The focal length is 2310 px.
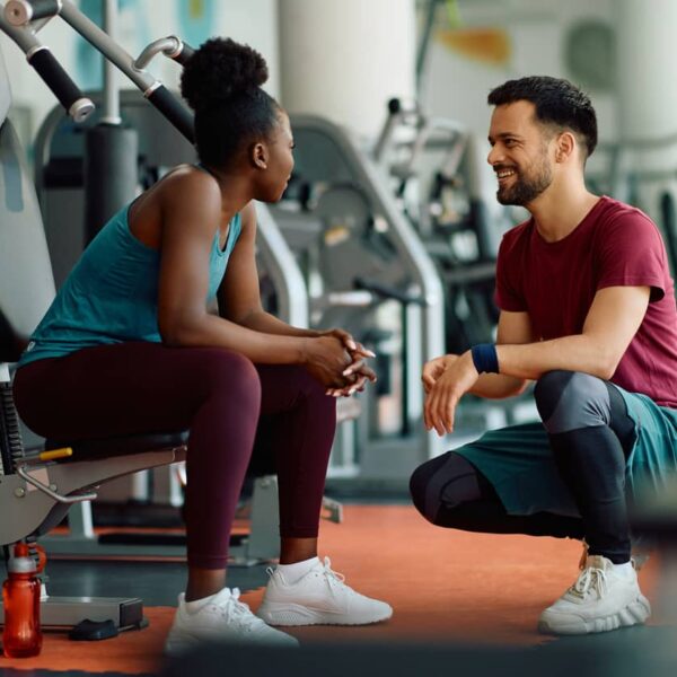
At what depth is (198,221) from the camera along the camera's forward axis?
3.54 m

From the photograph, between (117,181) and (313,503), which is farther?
(117,181)

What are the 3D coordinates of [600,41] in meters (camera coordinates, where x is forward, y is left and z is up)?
(19.79, -2.24, 2.54)

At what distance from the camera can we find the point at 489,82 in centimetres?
2052

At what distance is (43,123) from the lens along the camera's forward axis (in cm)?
660

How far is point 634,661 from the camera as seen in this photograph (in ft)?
4.78

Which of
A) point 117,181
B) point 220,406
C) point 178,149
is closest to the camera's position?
point 220,406

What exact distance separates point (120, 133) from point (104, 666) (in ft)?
7.23

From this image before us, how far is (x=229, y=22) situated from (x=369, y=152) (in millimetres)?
3879

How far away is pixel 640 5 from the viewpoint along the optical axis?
53.6 feet

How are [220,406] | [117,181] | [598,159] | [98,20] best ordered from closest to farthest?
1. [220,406]
2. [117,181]
3. [98,20]
4. [598,159]

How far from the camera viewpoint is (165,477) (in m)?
6.30

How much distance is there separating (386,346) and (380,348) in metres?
0.94

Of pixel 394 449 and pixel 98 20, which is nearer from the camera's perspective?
pixel 394 449

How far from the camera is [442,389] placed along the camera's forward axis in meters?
3.60

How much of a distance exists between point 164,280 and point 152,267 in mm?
175

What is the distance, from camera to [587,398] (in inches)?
141

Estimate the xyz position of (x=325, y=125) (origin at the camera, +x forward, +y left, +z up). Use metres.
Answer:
(7.92, 0.04, 0.73)

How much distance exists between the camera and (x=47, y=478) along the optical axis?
12.4 ft

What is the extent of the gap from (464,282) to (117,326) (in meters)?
5.79

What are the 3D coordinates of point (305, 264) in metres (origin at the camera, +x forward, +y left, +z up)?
(9.46, 0.14, 0.30)

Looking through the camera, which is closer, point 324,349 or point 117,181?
point 324,349

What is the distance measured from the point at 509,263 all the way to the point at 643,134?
12.3m
